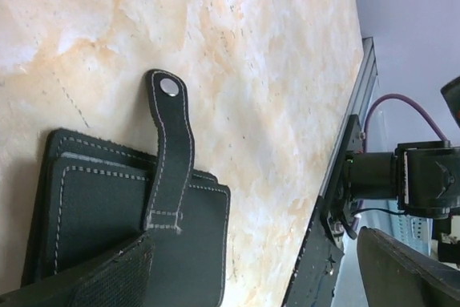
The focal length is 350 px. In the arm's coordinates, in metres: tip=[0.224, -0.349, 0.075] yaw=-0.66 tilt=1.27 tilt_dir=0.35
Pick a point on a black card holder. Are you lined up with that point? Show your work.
Black card holder: at (116, 192)
Spot straight below the gripper: (184, 234)
Offset right in the picture ≈ -0.041 m
Offset up in the picture ≈ 0.018 m
Picture right, in the arm's axes = (cos(yaw), sin(yaw)) = (cos(-0.66), sin(-0.66)) = (0.790, -0.613)
Picture up, in the arm's axes = (-sin(yaw), cos(yaw)) = (0.613, 0.790)
Move = offset right × picture right + offset up × picture up = -0.041 × (0.790, -0.613) + 0.018 × (0.613, 0.790) = (-0.021, 0.039) m
Goal = tip + move = (0.224, -0.349) + (-0.021, 0.039) = (0.203, -0.310) m
Length of the move = √((-0.021)² + 0.039²) = 0.044 m
Lined up (within 0.02 m)? 0.044 ≥ 0.02, so no
